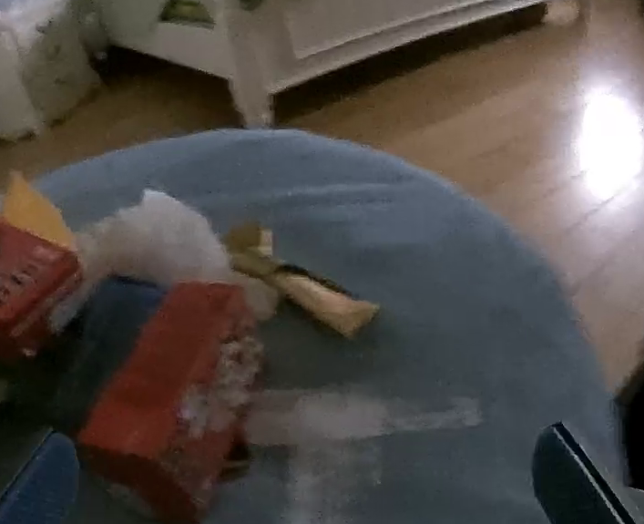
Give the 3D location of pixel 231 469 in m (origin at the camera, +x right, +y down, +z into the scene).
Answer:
(-0.035, 0.081, 0.208)

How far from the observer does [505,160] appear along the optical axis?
1.470m

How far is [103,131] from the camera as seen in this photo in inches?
87.19

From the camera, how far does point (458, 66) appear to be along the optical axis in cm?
205.5

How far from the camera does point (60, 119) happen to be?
2.507 m

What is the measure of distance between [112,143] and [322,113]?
0.846 metres

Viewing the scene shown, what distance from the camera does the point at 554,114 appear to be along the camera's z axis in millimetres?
1647

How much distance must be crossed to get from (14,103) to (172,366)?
271.3 cm

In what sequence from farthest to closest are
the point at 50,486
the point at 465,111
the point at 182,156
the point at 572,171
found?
the point at 465,111, the point at 572,171, the point at 182,156, the point at 50,486

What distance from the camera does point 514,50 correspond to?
213.3cm

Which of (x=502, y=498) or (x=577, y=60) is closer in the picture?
(x=502, y=498)

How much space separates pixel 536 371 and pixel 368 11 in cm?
179.3

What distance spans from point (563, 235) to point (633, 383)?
93.8 cm

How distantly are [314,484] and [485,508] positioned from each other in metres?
0.063

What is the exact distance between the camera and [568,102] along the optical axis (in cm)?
170.3

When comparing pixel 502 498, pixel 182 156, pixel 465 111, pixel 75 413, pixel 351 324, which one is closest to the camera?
pixel 502 498

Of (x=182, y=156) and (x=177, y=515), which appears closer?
(x=177, y=515)

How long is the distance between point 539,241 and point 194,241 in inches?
42.28

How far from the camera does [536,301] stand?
9.74 inches

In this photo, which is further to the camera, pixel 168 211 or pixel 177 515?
pixel 168 211

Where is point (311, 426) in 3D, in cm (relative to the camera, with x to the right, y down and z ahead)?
(-0.4, 6.6, 21.9)

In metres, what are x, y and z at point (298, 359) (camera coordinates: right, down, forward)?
(-0.010, 0.044, 0.250)

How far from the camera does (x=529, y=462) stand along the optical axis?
7.29 inches
